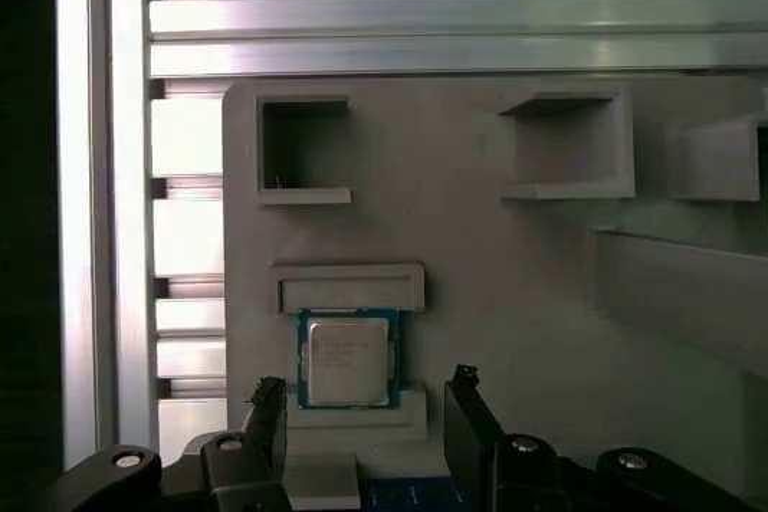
> Please check if the cpu's width goes beyond 2.1cm.
1) Yes
2) No
1)
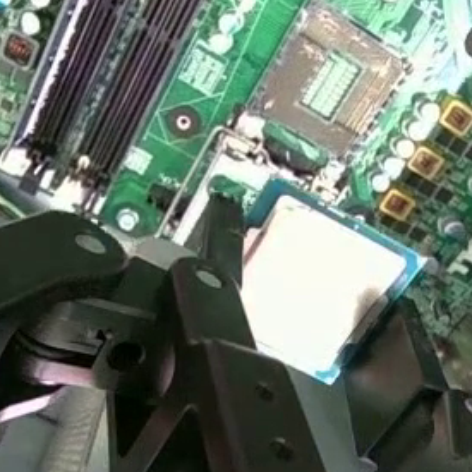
> Please check if the open socket's width goes beyond 2cm.
1) Yes
2) No
1)
